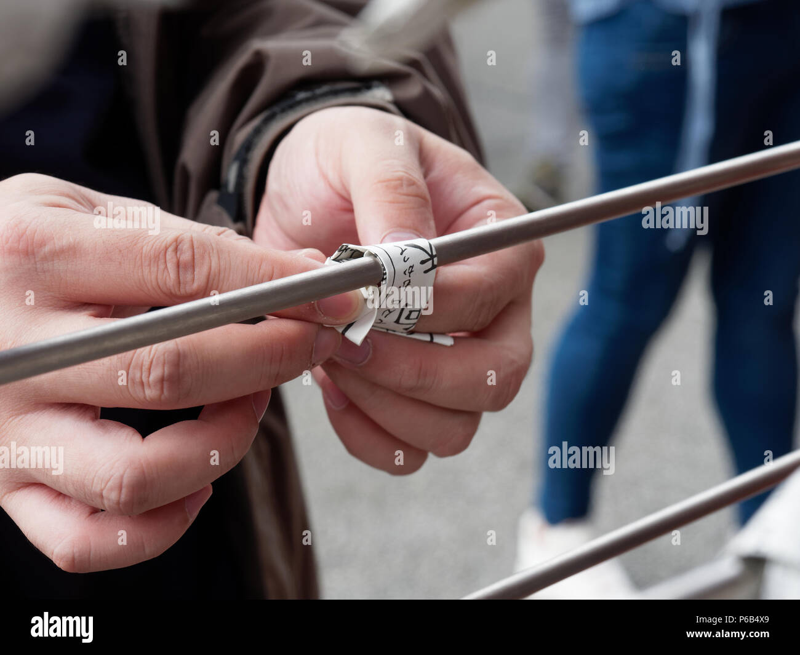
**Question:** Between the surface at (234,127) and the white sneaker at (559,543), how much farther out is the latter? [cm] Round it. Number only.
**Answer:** 66

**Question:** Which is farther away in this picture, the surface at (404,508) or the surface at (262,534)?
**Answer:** surface at (404,508)

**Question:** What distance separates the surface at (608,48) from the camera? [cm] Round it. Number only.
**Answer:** 118

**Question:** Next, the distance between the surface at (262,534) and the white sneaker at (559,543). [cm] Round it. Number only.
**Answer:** 68

